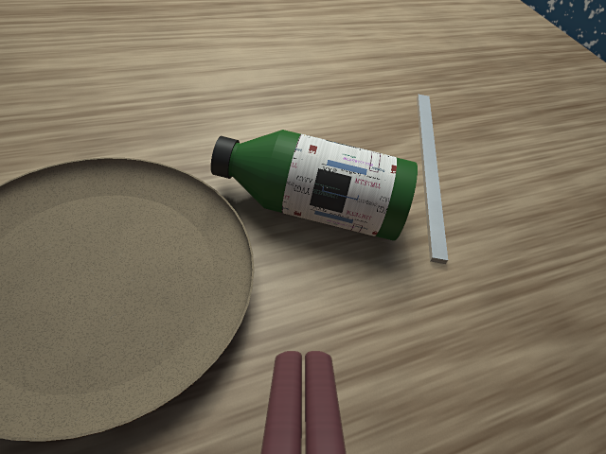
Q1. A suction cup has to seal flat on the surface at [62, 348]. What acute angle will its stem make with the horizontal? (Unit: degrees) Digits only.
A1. 90

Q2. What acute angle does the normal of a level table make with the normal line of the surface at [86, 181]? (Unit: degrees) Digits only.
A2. 21

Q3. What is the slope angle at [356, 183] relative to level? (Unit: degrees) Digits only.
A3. 38

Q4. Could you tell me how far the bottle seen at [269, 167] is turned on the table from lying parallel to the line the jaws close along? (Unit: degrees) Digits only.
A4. 12

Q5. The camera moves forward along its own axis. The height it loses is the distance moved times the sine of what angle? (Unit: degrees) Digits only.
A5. 50

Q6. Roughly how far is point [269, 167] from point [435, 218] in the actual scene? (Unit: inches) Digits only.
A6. 5.8

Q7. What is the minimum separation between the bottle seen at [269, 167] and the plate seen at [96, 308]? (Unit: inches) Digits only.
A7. 0.3

